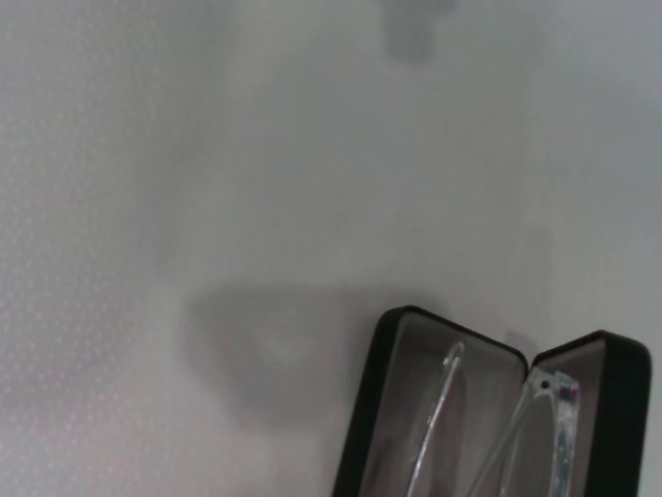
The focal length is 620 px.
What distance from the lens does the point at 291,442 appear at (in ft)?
0.765

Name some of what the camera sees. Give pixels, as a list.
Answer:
- glasses (438,414)

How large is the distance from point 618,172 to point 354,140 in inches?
6.71

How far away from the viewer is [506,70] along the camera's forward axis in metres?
0.317

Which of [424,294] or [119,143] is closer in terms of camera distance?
[119,143]

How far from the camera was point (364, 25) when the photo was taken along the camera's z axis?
277mm

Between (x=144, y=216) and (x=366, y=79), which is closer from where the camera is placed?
(x=144, y=216)

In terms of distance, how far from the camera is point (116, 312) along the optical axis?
8.23 inches

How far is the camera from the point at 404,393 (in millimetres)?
250

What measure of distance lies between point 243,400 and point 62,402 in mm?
60

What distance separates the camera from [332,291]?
0.250m

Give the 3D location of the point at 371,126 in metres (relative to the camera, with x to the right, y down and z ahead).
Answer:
(0.015, -0.053, 0.271)

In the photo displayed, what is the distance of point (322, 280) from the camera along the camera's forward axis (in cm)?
24.8

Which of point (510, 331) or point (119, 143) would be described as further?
point (510, 331)

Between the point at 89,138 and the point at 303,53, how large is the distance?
3.72 inches

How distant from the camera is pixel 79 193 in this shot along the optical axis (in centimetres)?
20.9

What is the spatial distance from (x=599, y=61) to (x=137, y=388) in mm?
303

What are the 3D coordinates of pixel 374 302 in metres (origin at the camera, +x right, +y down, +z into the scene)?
(0.015, 0.022, 0.259)
